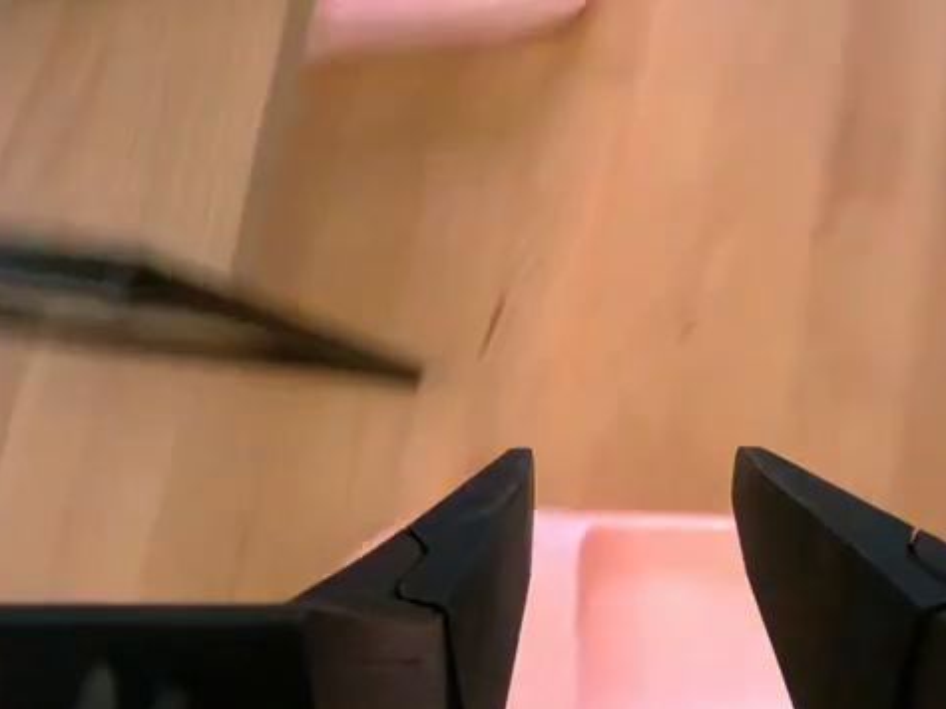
[request] From the fingertips, how far forward (along the gripper axis) is the pink slide at (644, 628)? Answer in inches.
[reply] Approximately 4.8 inches.
[request] Left/right offset of the pink slide at (644, 628) with respect to the end effector? Answer in inches.
[reply] Right 1.0 inches.
